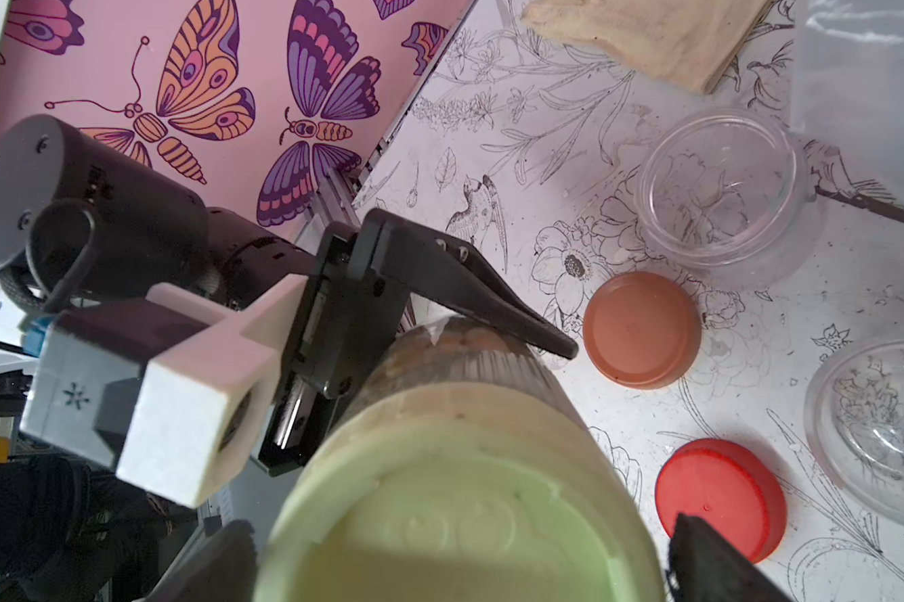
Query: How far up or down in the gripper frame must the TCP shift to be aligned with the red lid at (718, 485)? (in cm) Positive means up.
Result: -13.9
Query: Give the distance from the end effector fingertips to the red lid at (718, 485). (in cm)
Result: 25.1
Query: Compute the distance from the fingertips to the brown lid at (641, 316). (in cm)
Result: 28.0
